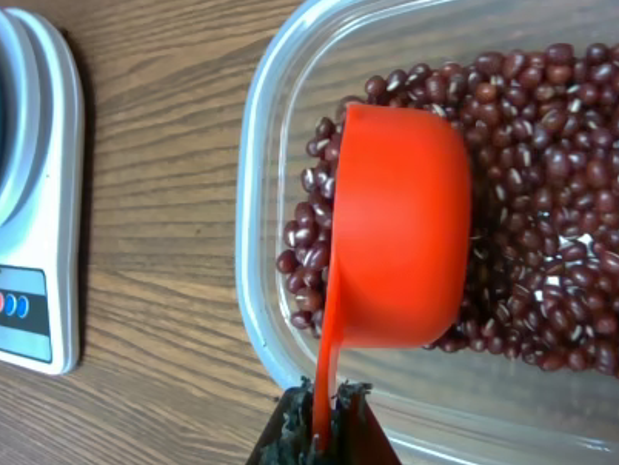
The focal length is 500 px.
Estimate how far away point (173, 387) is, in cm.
25.4
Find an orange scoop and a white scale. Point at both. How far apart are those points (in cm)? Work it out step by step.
Orange scoop: at (404, 170), depth ≈ 11.3 cm
White scale: at (3, 270), depth ≈ 30.3 cm
Offset across the image ≈ 22.2 cm
Depth offset = 30.3 - 11.3 = 19.0 cm
Straight-line distance = sqrt(offset across the image^2 + depth offset^2) = sqrt(22.2^2 + 19.0^2) = 29.2 cm
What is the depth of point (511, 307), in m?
0.151
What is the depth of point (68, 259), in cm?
28.3
